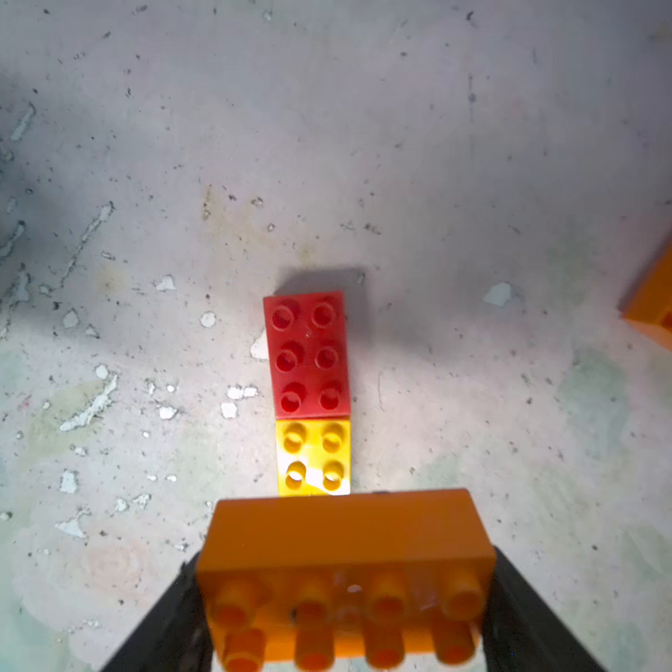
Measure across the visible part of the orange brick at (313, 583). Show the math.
Real size ≈ 6.3 cm
Endpoints: (199, 588), (492, 576)
Apparent size = sqrt((492 - 199)^2 + (588 - 576)^2) = 293 px
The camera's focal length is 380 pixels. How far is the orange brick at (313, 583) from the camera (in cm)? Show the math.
Depth = focal length * real size / apparent size = 380 * 6.3 / 293 = 8.2 cm
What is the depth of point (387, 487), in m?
0.187
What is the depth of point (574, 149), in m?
0.154
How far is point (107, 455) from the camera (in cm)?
18.9
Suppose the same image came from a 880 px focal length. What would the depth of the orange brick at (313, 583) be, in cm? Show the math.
Depth = focal length * real size / apparent size = 880 * 6.3 / 293 = 18.9 cm
